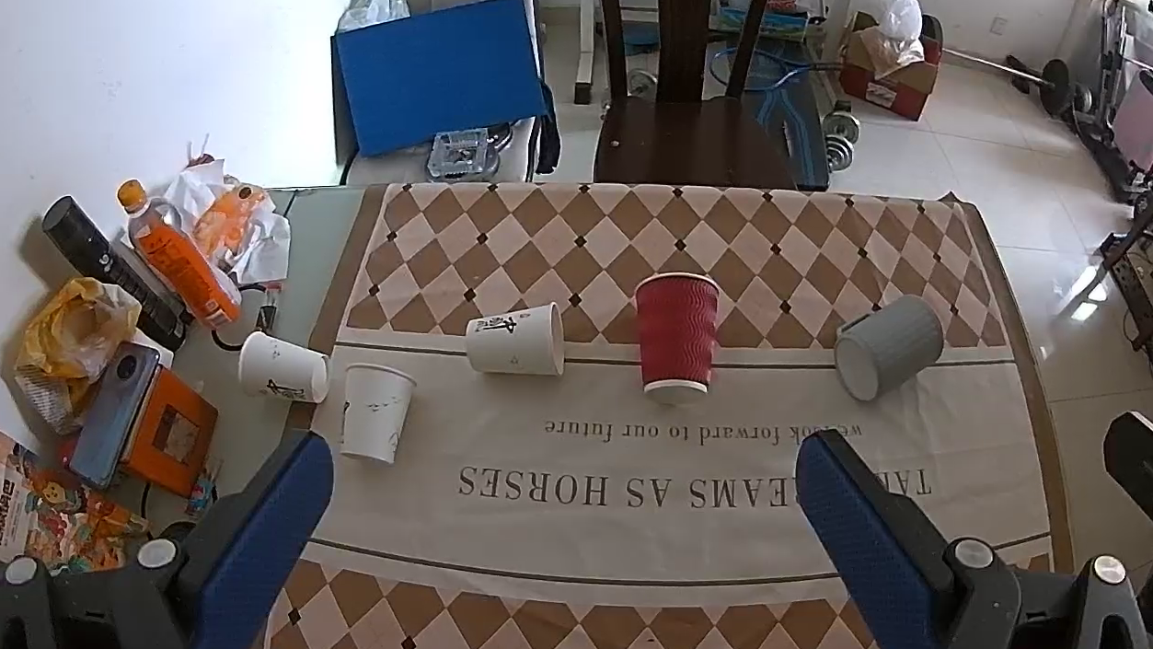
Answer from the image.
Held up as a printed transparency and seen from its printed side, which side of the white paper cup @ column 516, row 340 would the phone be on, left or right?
Left.

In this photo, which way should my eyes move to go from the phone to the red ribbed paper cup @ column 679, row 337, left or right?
Right.

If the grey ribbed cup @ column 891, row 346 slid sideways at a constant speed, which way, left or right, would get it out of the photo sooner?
Right.

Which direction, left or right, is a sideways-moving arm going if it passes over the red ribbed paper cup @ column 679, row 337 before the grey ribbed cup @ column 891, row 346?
Right.

